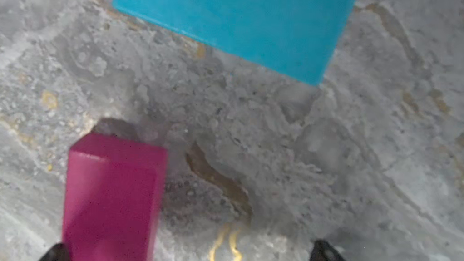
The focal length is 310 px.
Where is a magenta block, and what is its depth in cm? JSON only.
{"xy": [114, 189], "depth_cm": 8.8}
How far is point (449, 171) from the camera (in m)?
0.10
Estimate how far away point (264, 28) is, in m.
0.08
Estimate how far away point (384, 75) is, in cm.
9.4
